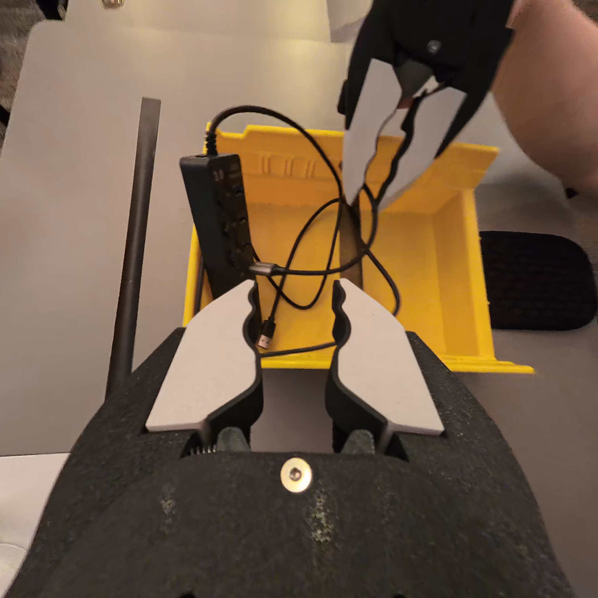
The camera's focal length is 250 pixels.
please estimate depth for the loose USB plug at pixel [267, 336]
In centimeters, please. That's 26.7 cm.
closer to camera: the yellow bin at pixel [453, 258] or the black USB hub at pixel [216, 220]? The black USB hub is nearer the lens.
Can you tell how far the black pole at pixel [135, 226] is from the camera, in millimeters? The depth is 303 mm.
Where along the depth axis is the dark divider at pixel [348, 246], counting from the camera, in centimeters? Its depth is about 28.4 cm.
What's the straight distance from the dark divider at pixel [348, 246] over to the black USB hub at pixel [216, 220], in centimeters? Straight line: 15.6 cm.
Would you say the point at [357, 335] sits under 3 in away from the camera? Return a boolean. false
